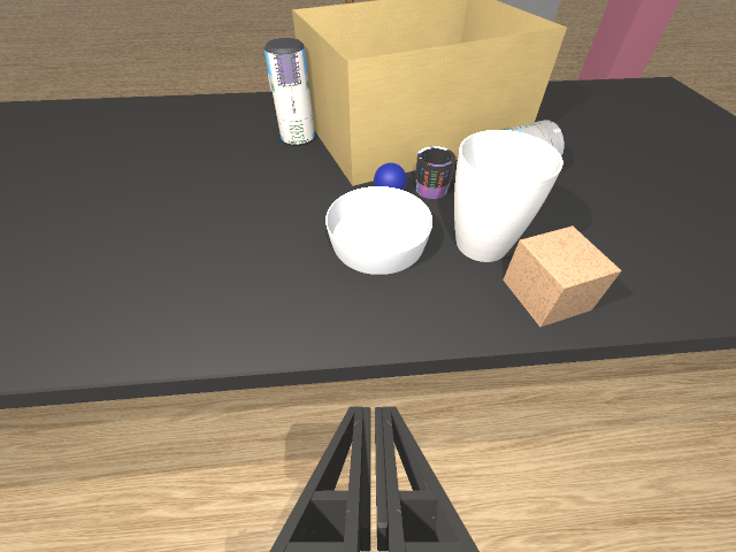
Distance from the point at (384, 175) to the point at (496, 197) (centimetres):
16.7
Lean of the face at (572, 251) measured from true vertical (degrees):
90
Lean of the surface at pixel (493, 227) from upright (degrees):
9
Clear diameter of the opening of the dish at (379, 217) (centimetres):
11.4
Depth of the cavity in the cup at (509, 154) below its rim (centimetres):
11.1
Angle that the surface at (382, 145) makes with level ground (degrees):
90
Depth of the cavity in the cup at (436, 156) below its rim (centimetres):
4.7
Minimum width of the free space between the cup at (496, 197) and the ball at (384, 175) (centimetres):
8.3
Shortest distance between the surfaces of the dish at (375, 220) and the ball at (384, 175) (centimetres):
1.3
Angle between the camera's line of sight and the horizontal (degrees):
48
